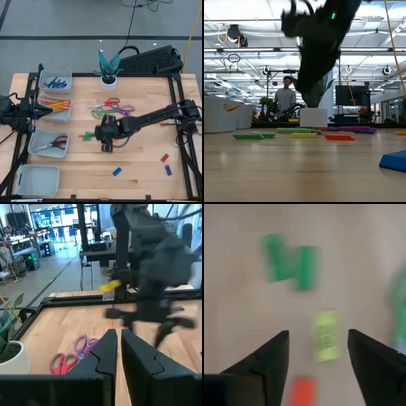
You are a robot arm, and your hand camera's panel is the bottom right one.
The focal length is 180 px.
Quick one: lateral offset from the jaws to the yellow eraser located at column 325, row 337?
15 mm to the right.

